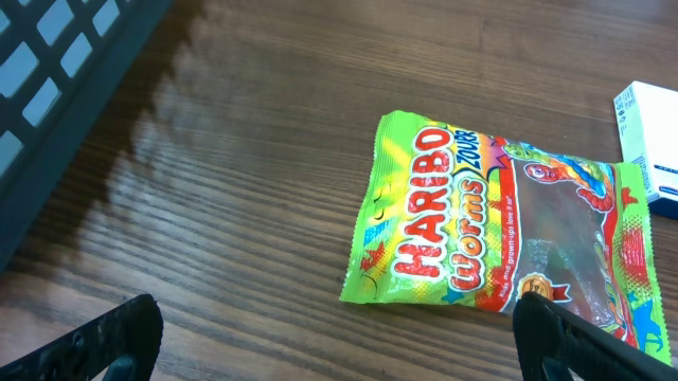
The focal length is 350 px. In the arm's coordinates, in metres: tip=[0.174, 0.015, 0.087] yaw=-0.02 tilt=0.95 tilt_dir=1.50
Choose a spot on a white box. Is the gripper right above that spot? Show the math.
White box: pixel (646, 105)
Spot straight below the gripper: (322, 341)
Error right in the picture ≈ 0.239 m
Error up in the picture ≈ 0.167 m
Picture right, in the arm's axes = (cos(yaw), sin(yaw)) = (cos(-0.02), sin(-0.02)) = (1.000, -0.020)
Picture up, in the arm's axes = (-sin(yaw), cos(yaw)) = (0.020, 1.000)
Move = error right × picture right + error up × picture up = 0.239 × (1.000, -0.020) + 0.167 × (0.020, 1.000) = (0.242, 0.162) m
Target = tip + move = (0.174, 0.015) + (0.242, 0.162) = (0.416, 0.177) m
Length of the move = √(0.242² + 0.162²) = 0.291 m
Lined up (within 0.02 m)? 0.291 ≥ 0.02, so no
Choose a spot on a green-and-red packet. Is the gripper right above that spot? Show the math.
Green-and-red packet: pixel (498, 220)
Spot straight below the gripper: (322, 341)
Error right in the picture ≈ 0.091 m
Error up in the picture ≈ 0.059 m
Picture right, in the arm's axes = (cos(yaw), sin(yaw)) = (cos(-0.02), sin(-0.02)) = (1.000, -0.020)
Picture up, in the arm's axes = (-sin(yaw), cos(yaw)) = (0.020, 1.000)
Move = error right × picture right + error up × picture up = 0.091 × (1.000, -0.020) + 0.059 × (0.020, 1.000) = (0.092, 0.057) m
Target = tip + move = (0.174, 0.015) + (0.092, 0.057) = (0.266, 0.072) m
Length of the move = √(0.092² + 0.057²) = 0.108 m
Lined up (within 0.02 m)? 0.108 ≥ 0.02, so no
